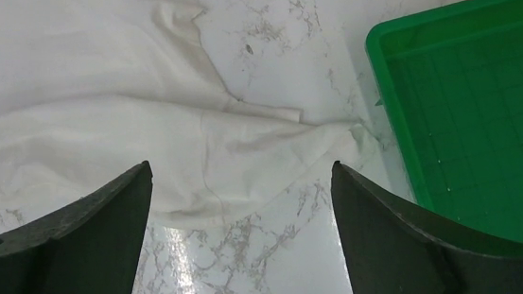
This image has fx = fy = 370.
I need to move sideways to line up with the green tray near (461, 68), and the move is twenty-two centimetres to the right.
The green tray near (461, 68) lies ahead of the gripper tips, along the gripper axis, by twenty centimetres.
